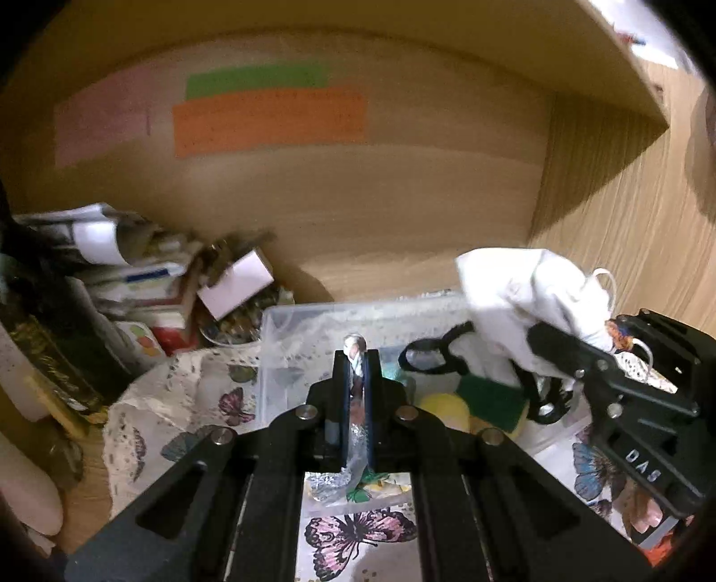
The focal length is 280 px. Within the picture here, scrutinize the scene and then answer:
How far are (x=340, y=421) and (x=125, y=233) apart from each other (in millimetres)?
262

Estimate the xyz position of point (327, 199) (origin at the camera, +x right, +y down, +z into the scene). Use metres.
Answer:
(-0.034, -0.100, 0.298)

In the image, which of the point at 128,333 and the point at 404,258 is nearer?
the point at 128,333

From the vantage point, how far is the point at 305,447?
7.0 centimetres

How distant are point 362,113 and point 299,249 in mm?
173

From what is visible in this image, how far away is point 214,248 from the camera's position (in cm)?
25.9

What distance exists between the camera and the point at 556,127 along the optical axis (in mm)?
296

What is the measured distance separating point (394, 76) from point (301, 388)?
13.24 inches

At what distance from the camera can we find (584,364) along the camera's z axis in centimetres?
9.3

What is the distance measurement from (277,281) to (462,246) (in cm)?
27.4

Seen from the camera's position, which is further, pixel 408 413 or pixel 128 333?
pixel 128 333

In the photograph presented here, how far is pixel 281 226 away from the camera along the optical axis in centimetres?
29.8

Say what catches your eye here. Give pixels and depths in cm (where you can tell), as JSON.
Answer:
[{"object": "butterfly-print cloth", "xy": [187, 404], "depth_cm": 17.8}, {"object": "pink braided cord", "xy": [355, 348]}, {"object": "green sponge", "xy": [487, 398], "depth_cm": 19.3}, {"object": "yellow ball", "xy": [443, 409], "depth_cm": 17.8}, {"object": "clear plastic bin", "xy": [312, 317]}, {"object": "pouch", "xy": [528, 286], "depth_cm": 12.3}]

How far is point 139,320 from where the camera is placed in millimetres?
177

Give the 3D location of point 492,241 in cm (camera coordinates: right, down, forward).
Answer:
(22.0, -7.7, 40.8)

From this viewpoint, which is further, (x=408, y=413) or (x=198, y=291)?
(x=198, y=291)

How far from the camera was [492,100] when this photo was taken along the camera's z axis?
0.27 m

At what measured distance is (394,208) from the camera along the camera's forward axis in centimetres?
33.0
